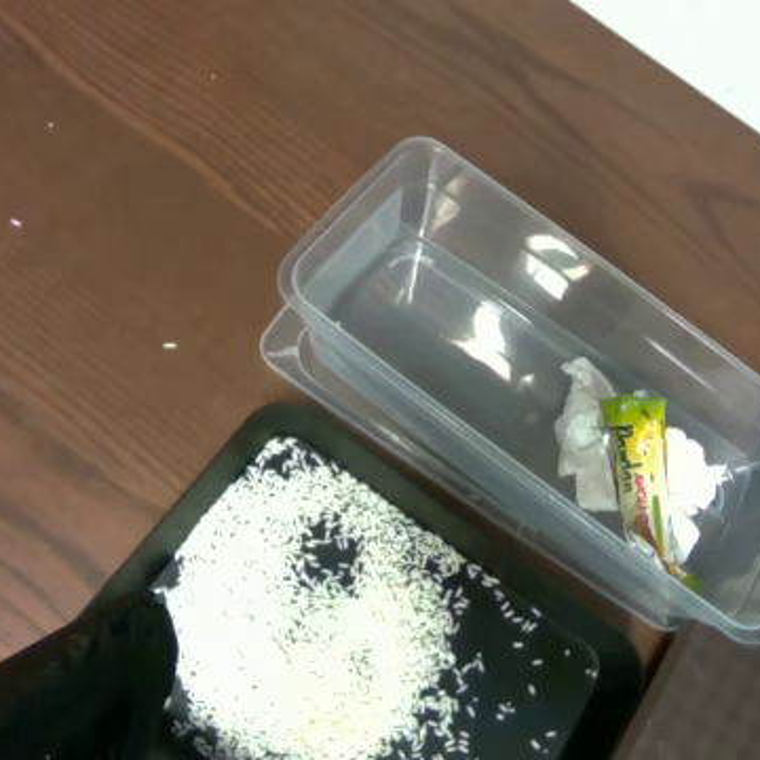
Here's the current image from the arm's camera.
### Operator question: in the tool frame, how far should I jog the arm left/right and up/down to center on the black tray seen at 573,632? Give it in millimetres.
Shift 63 millimetres right and 252 millimetres down.

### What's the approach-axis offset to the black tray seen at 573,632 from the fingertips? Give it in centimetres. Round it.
Looks like 24 centimetres.

